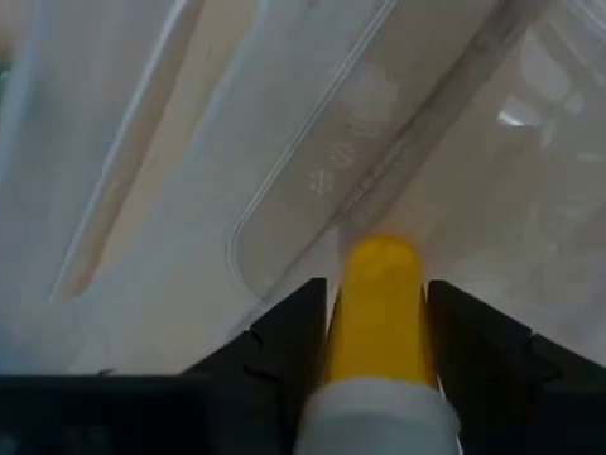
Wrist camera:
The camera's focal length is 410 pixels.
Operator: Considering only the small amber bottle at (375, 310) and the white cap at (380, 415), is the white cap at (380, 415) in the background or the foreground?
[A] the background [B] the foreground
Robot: B
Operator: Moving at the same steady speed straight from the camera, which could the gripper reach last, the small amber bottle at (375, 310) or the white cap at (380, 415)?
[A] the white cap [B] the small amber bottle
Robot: B
